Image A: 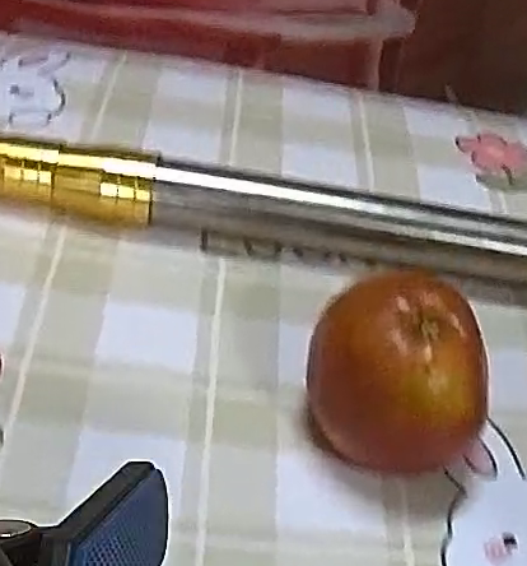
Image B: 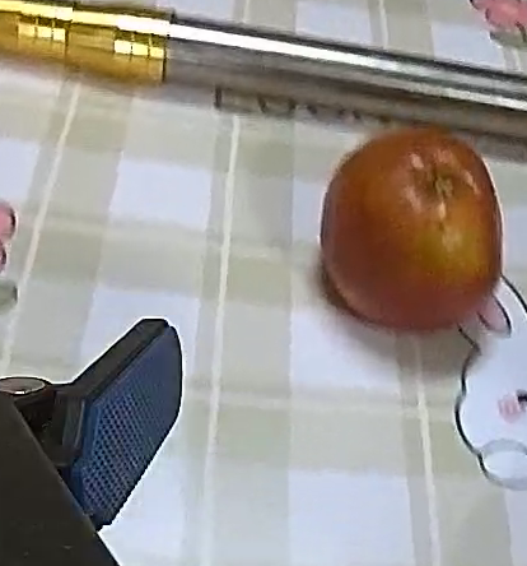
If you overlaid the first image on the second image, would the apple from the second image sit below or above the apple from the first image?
above
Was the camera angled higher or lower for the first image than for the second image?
higher
